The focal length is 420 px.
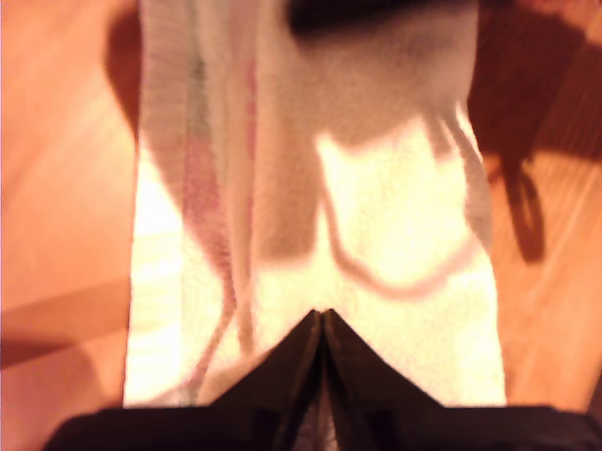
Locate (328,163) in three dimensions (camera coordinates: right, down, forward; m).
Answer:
(0.006, -0.023, 0.141)

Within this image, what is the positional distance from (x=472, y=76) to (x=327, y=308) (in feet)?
0.36

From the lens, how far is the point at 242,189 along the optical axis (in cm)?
13.3

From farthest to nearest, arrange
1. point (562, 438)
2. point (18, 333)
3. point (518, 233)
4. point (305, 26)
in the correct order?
point (518, 233) > point (305, 26) > point (18, 333) > point (562, 438)

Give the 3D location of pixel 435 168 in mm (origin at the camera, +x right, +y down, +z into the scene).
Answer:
(44, -23, 152)

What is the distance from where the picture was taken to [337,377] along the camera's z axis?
9.9 cm

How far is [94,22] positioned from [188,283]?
0.08 metres

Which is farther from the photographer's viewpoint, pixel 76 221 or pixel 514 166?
pixel 514 166

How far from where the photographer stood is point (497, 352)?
6.27 inches

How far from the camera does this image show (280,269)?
13.4 centimetres

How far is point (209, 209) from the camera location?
131 mm

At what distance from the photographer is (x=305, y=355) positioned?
0.10 metres

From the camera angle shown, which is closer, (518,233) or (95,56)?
(95,56)

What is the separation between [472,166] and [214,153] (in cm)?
9.2

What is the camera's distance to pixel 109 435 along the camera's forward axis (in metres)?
0.05

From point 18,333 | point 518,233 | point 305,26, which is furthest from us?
point 518,233

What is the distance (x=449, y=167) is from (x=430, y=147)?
0.01 m

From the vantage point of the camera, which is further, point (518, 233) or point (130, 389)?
point (518, 233)

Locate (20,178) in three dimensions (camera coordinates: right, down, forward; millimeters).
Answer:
(-77, -15, 114)

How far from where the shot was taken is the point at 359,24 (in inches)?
5.72

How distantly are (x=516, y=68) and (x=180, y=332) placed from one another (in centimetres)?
16.9

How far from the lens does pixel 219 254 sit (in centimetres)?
13.1

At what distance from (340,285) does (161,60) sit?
89mm
